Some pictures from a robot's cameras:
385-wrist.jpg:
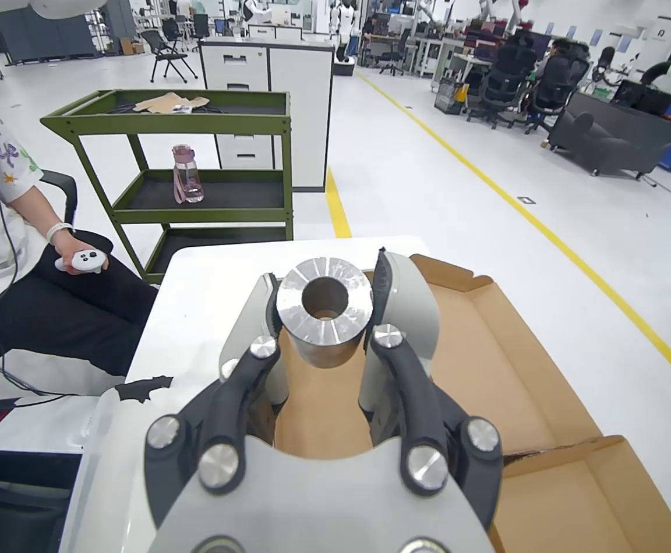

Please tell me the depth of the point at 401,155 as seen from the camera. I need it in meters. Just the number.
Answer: 2.39
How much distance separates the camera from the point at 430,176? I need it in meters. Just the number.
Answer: 2.16
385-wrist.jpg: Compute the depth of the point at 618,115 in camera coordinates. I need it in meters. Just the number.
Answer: 2.21
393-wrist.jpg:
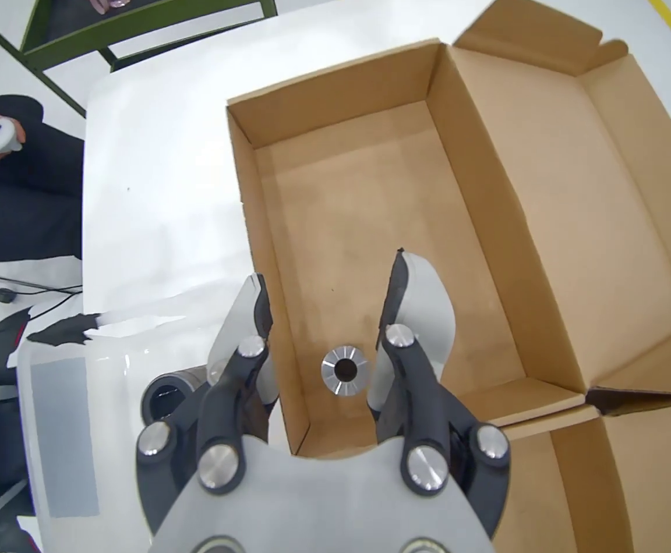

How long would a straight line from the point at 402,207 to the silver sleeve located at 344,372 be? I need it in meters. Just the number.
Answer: 0.17
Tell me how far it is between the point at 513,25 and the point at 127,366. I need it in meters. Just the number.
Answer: 0.50
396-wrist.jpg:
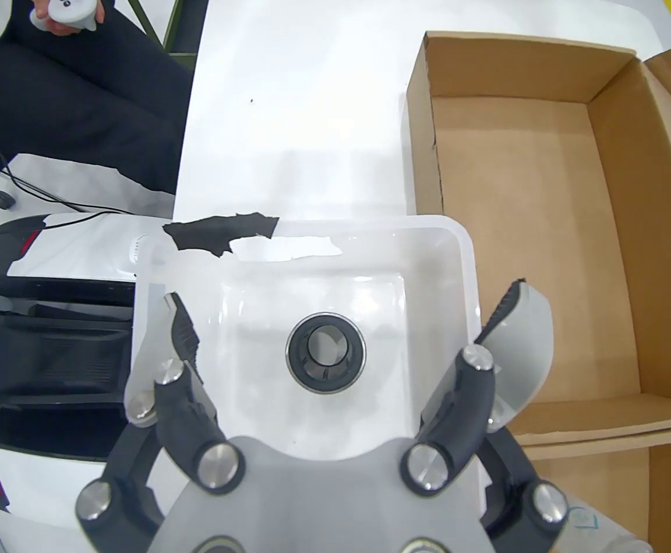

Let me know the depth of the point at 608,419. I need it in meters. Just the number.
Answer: 0.18
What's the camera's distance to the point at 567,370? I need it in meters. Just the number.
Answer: 0.23
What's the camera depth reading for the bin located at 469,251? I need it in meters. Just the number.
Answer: 0.16
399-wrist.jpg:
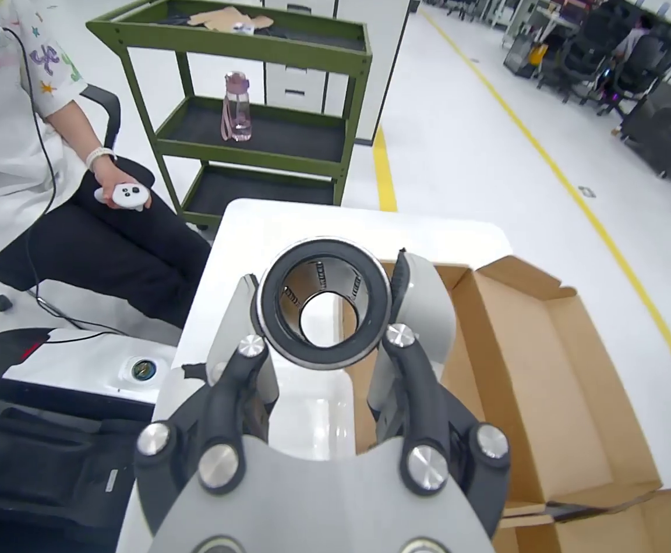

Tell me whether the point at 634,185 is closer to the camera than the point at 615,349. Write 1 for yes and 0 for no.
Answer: 0
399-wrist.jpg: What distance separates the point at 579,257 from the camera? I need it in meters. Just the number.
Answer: 1.41
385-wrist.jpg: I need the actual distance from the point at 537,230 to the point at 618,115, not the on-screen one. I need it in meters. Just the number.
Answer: 1.69
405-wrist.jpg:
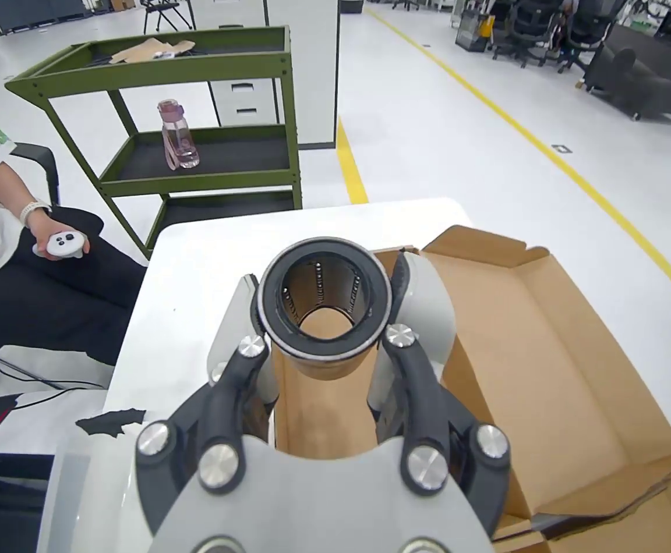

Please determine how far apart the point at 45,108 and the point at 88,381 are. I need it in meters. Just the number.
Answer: 0.79
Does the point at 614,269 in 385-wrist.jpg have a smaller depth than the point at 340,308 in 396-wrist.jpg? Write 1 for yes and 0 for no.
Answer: 0
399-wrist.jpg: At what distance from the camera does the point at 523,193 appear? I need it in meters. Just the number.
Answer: 1.66
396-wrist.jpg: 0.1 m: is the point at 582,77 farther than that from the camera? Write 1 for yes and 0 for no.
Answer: 1
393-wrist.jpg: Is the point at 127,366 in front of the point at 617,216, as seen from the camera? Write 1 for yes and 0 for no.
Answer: 0
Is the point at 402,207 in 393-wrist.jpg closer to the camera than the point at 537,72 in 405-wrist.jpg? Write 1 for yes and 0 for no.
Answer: 1
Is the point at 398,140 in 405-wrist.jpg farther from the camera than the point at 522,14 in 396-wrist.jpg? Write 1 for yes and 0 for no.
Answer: 1
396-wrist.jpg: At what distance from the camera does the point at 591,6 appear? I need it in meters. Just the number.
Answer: 0.31
